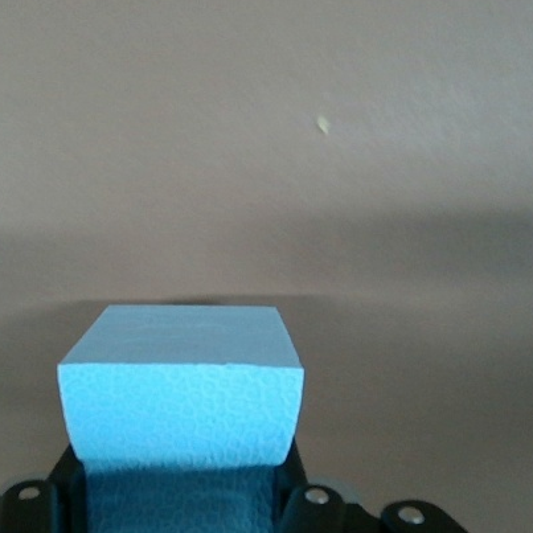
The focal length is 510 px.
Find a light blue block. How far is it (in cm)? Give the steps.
Position in the image: (183, 396)
Opposite edges: (72, 440), (290, 444)
Apparent span = sqrt((290 - 72)**2 + (444 - 440)**2) = 218 px
Actual span ~ 5.5 cm
Distance from the camera = focal length * actual span / apparent span = 510 * 5.5 / 218 = 12.9 cm
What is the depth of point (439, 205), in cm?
22.0
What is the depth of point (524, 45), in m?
0.214
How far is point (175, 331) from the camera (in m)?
0.153
